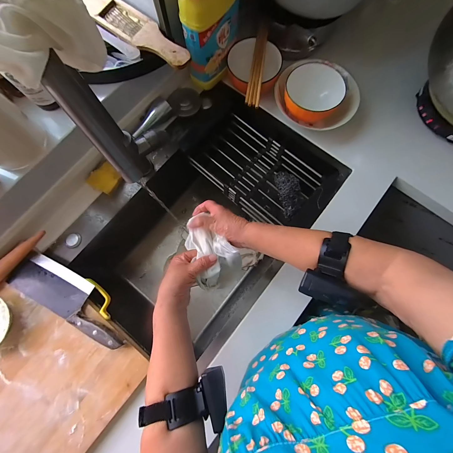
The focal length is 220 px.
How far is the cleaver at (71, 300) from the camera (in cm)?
45.7
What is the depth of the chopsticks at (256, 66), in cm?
52.2
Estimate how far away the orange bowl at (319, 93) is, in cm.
55.1
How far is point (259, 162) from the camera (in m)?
0.575
